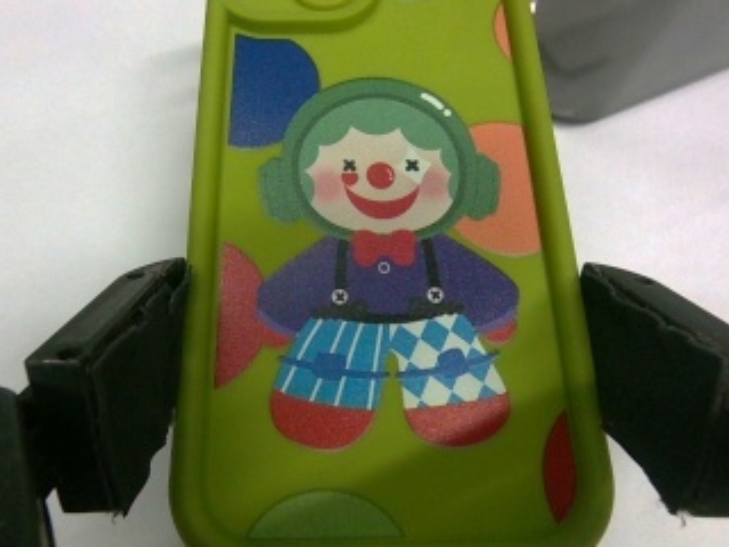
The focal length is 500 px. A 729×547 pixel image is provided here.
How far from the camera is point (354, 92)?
0.10 m

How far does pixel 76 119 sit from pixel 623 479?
0.643 ft

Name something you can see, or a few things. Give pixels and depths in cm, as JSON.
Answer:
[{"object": "phone", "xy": [388, 286], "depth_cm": 8.8}]

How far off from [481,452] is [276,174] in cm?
6.1

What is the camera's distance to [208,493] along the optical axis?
0.08 metres

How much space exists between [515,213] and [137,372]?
0.07 metres

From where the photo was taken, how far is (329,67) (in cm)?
10.1

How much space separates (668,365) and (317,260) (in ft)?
0.18

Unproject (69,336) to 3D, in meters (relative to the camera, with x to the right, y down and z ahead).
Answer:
(-0.040, 0.008, 0.064)

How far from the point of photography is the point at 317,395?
0.268ft

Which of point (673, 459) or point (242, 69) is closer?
point (673, 459)

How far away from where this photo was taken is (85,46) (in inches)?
6.88

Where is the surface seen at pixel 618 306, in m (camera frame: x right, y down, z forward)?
(0.040, 0.005, 0.080)

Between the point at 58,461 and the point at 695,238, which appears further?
the point at 695,238

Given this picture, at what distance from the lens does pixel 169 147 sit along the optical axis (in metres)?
0.16

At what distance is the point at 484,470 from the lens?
81 millimetres

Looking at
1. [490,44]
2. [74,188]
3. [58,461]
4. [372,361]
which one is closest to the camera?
[58,461]

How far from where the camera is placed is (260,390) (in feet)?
0.27
